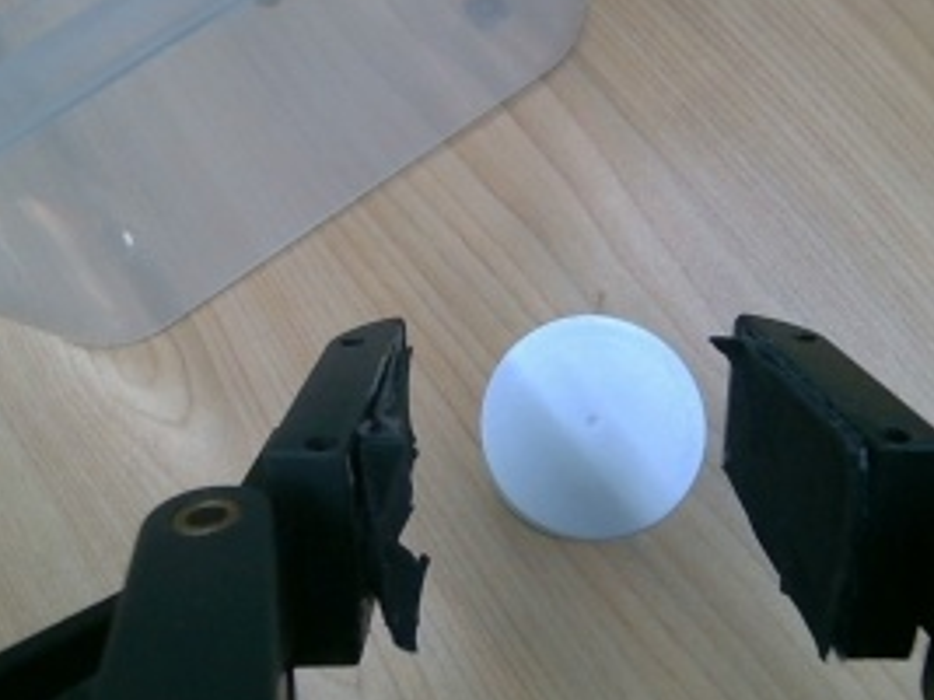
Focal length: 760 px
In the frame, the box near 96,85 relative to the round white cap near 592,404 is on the left.
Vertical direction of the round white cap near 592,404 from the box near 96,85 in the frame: down
